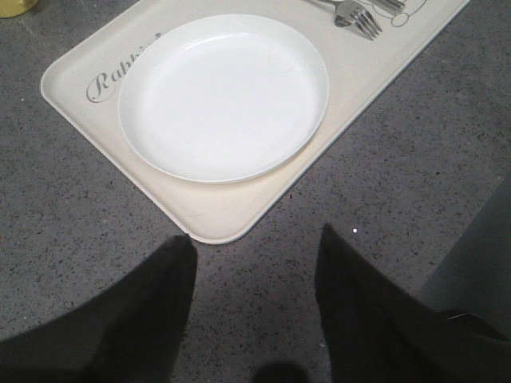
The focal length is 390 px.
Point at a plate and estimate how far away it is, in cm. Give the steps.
Pixel: (224, 97)
Edge pixels: (119, 98), (327, 98)
Size in pixels = 327 − 119 = 208 px
Actual size ≈ 18.4 cm
Distance = focal length × actual size / size in pixels = 390 × 18.4 / 208 = 34.5 cm
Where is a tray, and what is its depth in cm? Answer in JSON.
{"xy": [81, 84], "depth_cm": 38.6}
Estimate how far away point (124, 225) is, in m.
0.31
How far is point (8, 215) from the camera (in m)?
0.33
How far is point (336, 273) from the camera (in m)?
0.10
